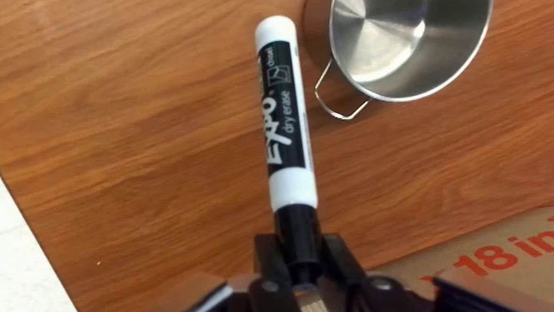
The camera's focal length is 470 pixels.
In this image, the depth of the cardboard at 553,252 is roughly 33 centimetres.
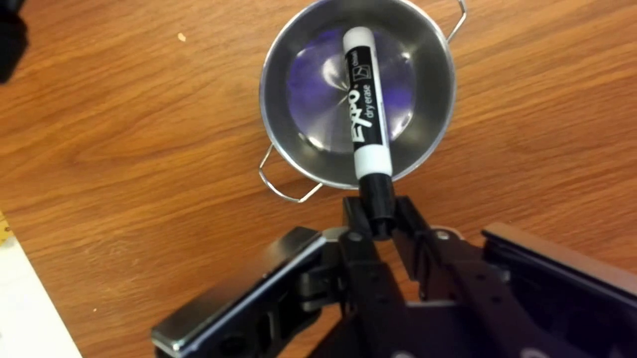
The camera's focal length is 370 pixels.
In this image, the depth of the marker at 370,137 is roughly 17 centimetres.
